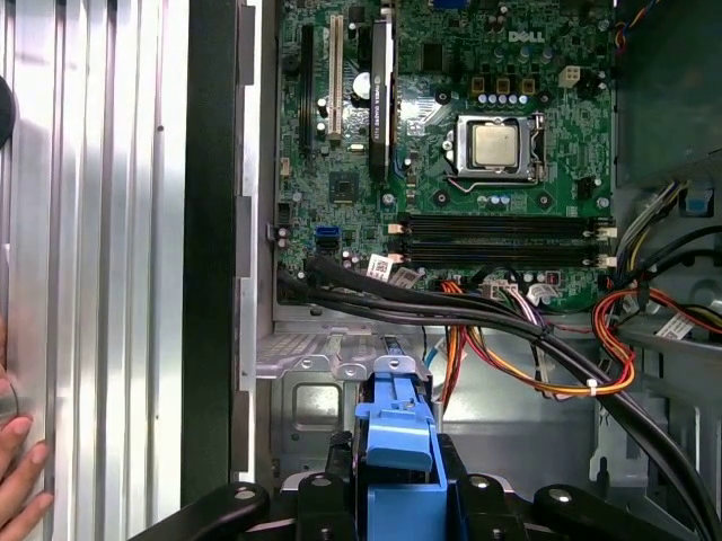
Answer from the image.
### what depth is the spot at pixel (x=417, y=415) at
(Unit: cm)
13.6 centimeters from the camera.

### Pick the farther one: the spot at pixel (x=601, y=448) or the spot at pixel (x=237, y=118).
The spot at pixel (x=601, y=448) is further away.

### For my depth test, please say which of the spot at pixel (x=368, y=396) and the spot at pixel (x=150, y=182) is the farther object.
I think the spot at pixel (x=150, y=182).

